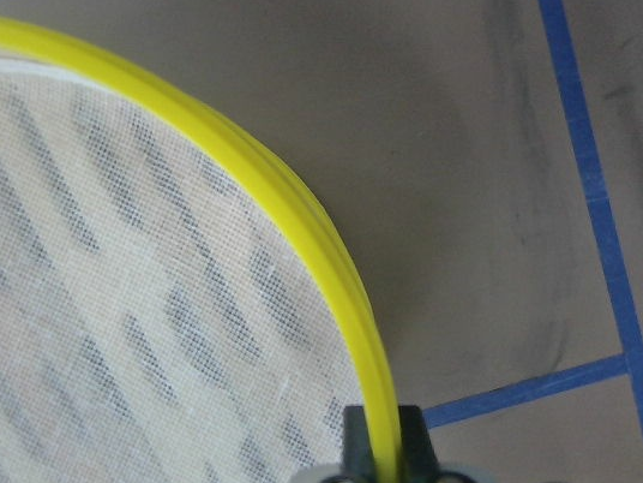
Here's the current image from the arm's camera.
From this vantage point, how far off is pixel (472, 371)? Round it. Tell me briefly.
Maybe 25 cm.

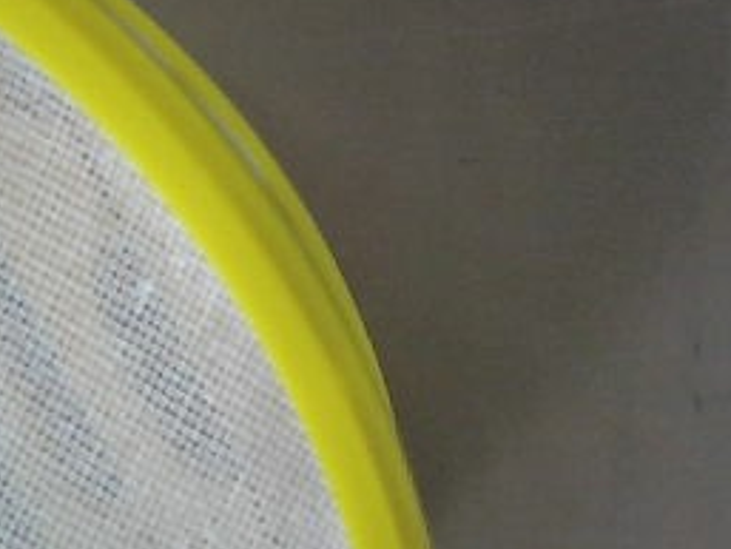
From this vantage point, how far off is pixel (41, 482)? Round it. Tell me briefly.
Maybe 16 cm.

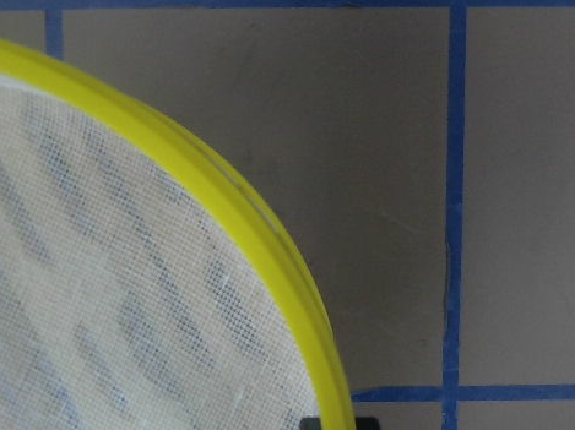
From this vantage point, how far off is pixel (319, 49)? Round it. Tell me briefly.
Maybe 33 cm.

